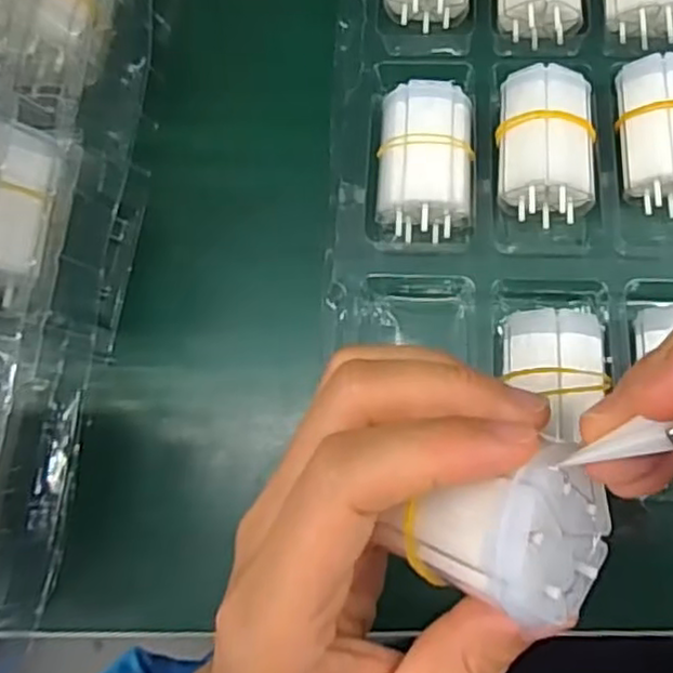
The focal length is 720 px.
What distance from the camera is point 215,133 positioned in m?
0.357

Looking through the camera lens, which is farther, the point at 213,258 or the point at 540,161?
the point at 213,258

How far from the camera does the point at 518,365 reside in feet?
0.888

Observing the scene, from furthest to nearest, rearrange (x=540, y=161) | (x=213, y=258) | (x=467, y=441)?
(x=213, y=258)
(x=540, y=161)
(x=467, y=441)

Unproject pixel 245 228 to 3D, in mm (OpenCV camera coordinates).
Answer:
(-45, -58, 373)

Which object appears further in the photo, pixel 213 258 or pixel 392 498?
pixel 213 258

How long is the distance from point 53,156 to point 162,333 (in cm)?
9.7

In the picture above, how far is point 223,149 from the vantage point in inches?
14.15

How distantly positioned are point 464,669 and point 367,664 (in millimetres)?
23

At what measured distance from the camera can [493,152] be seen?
0.946 feet

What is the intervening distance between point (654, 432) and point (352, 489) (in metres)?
0.064

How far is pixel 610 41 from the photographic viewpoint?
0.299 metres

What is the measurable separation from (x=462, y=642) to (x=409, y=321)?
0.142 m

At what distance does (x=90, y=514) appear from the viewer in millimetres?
324

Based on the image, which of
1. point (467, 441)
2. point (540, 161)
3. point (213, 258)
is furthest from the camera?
point (213, 258)

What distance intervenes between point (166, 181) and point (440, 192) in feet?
0.442

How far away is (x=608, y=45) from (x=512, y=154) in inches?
3.30

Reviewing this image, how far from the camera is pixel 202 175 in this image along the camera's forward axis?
35.4 cm

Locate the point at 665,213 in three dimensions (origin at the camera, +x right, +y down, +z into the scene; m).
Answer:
(0.141, -0.052, 0.286)

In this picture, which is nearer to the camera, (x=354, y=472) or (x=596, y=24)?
(x=354, y=472)

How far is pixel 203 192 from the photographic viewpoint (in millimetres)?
356

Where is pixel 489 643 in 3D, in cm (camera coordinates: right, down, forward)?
(3.8, 6.9, 18.4)

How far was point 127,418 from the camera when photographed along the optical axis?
33.5 cm
